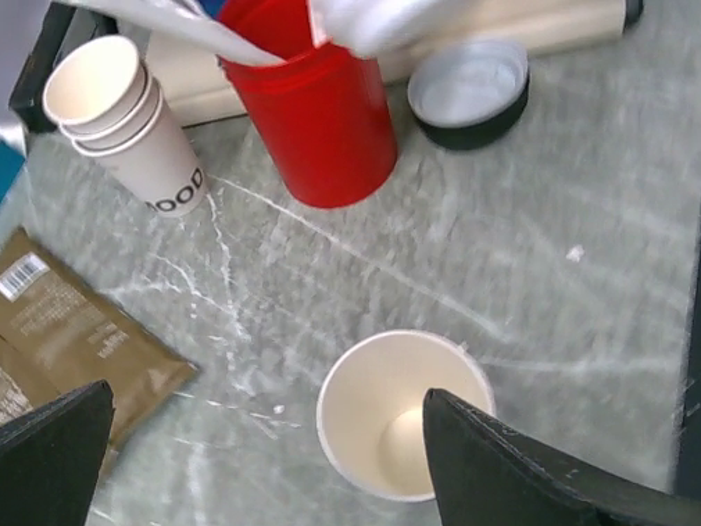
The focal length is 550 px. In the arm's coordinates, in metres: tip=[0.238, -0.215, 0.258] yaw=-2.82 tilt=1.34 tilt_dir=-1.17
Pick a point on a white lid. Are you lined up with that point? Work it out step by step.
White lid: at (469, 82)
Going straight down, the gripper lands at: (380, 491)
Gap right in the image ≈ 0.082 m
Gap up in the image ≈ 0.317 m
Image right, in the arm's axes = (cos(yaw), sin(yaw)) = (cos(-2.82), sin(-2.82)) = (-0.949, -0.316)
Image up, in the arm's axes = (-sin(yaw), cos(yaw)) = (0.316, -0.949)
Move = gap right * image right + gap up * image up = 0.082 * (-0.949, -0.316) + 0.317 * (0.316, -0.949) = (0.022, -0.327) m
New position = tip + move = (0.238, -0.215) + (0.022, -0.327) = (0.260, -0.542) m
Length of the move = sqrt(0.022^2 + (-0.327)^2) = 0.328 m
Lined up (within 0.02 m)? 0.328 >= 0.02, so no
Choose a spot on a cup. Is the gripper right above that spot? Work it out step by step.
Cup: at (369, 429)
Going straight down, the gripper lands at: (380, 491)
Gap right in the image ≈ -0.016 m
Gap up in the image ≈ 0.051 m
Image right, in the arm's axes = (cos(yaw), sin(yaw)) = (cos(-2.82), sin(-2.82)) = (-0.949, -0.316)
Image up, in the arm's axes = (-sin(yaw), cos(yaw)) = (0.316, -0.949)
Move = gap right * image right + gap up * image up = -0.016 * (-0.949, -0.316) + 0.051 * (0.316, -0.949) = (0.031, -0.043) m
New position = tip + move = (0.238, -0.215) + (0.031, -0.043) = (0.269, -0.258) m
Length of the move = sqrt(0.031^2 + (-0.043)^2) = 0.053 m
Lined up (within 0.02 m)? 0.053 >= 0.02, so no
